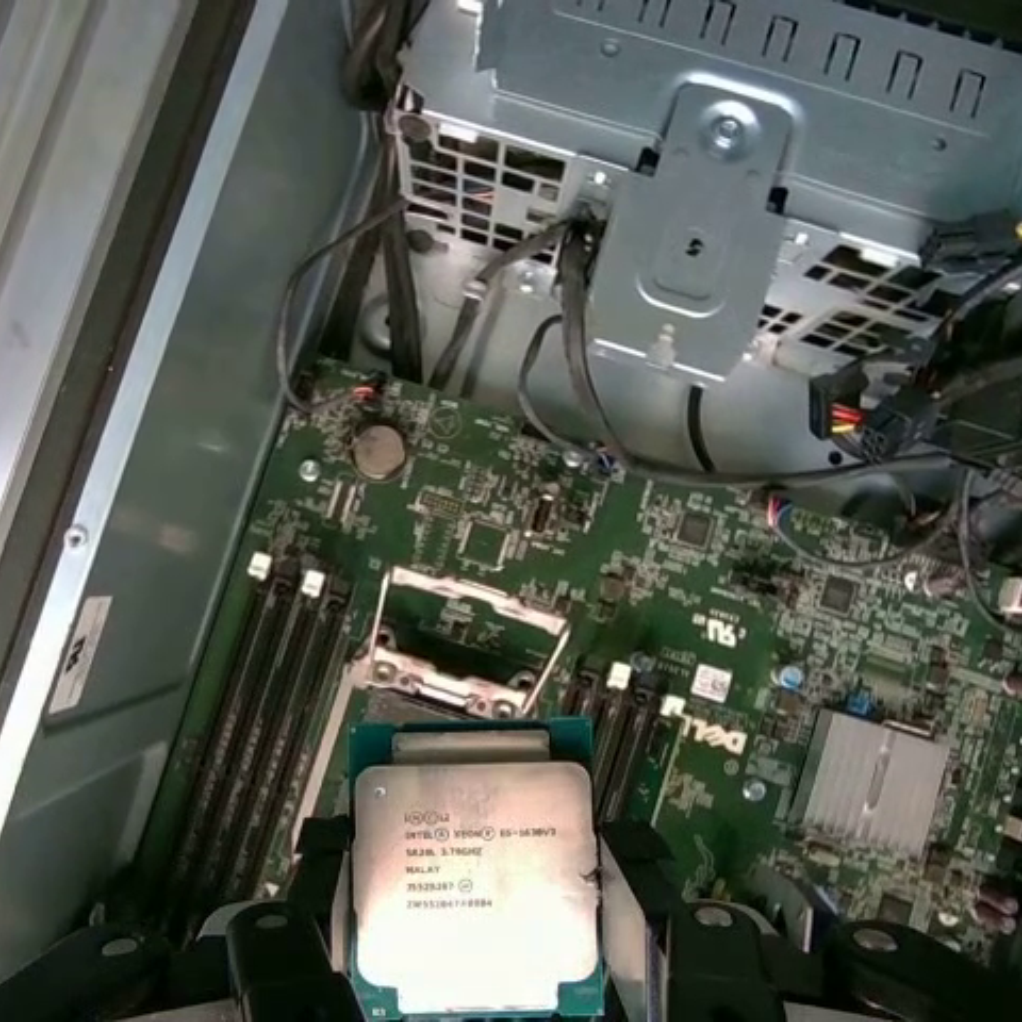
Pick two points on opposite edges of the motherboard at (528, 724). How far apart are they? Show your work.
Actual span ~ 30.8 cm
Edges: (211, 625), (1004, 873)
Apparent span = sqrt((1004 - 211)**2 + (873 - 625)**2) = 831 px
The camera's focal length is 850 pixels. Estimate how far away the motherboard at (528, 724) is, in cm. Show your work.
Depth = focal length * actual span / apparent span = 850 * 30.8 / 831 = 31.5 cm
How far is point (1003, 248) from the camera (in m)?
0.23
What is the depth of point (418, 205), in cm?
31.9
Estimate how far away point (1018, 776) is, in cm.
30.8
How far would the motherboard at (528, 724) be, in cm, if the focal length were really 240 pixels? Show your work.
Depth = focal length * actual span / apparent span = 240 * 30.8 / 831 = 8.9 cm
